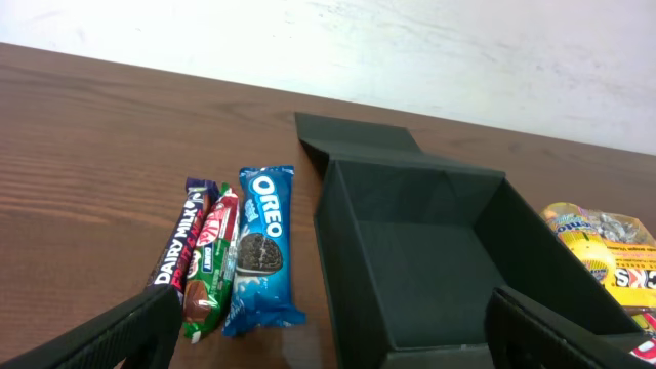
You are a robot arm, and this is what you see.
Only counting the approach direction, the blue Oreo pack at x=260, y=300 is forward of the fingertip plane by 0.097 m.
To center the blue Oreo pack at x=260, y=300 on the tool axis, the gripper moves 0.047 m left and 0.098 m down.
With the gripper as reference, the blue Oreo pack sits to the left.
